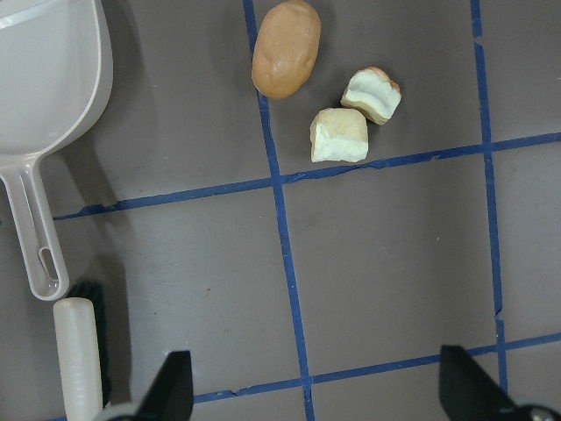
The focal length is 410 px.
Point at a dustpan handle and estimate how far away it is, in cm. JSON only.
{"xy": [47, 274], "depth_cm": 36.6}
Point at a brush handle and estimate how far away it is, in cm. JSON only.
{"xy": [74, 319], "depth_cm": 40.0}
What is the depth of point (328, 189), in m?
0.449
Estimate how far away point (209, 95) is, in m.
0.430
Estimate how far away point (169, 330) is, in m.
0.464
